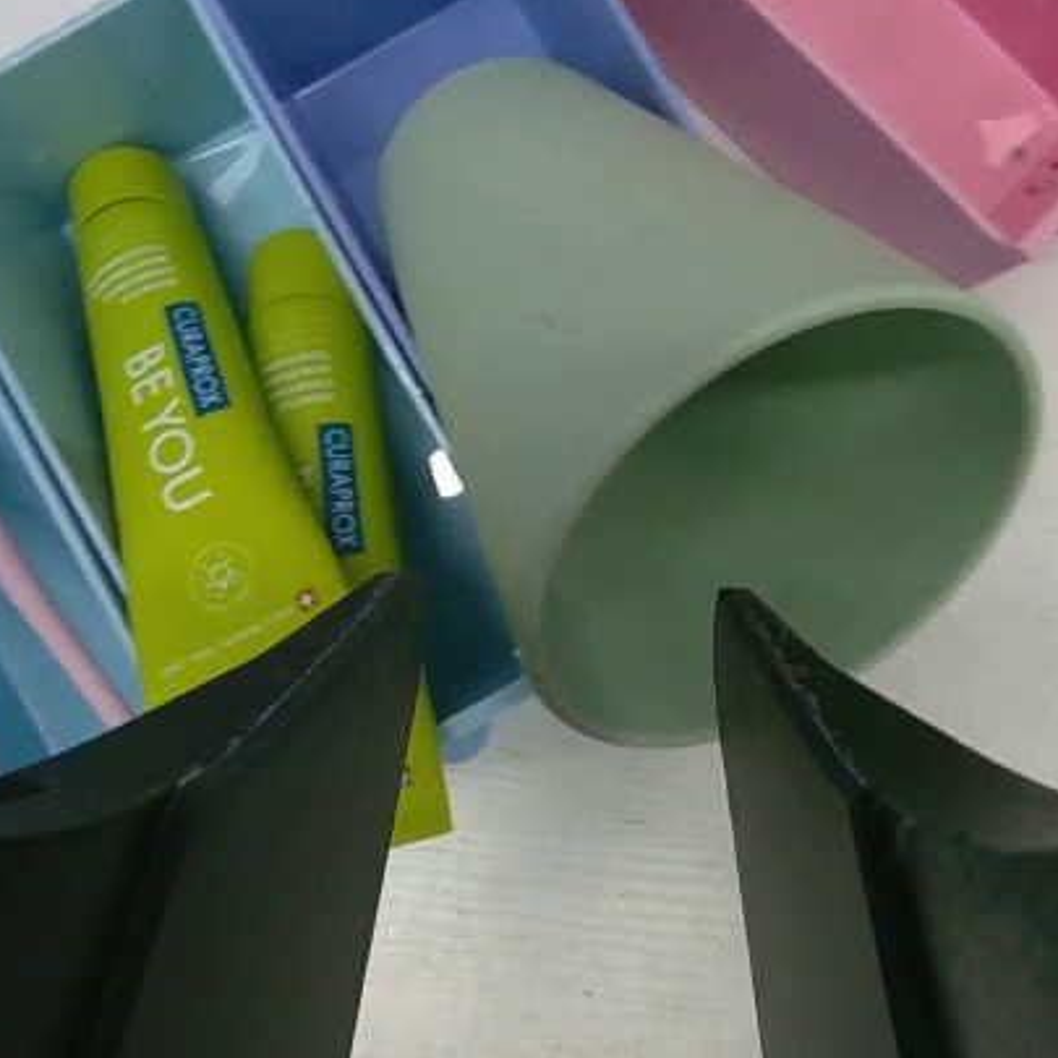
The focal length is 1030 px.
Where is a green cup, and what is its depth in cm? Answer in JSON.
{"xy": [646, 468], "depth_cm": 20.1}
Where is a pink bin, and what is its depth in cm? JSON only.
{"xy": [936, 37], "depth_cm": 27.7}
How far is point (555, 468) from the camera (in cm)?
12.6
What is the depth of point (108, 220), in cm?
23.8
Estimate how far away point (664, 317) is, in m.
0.127
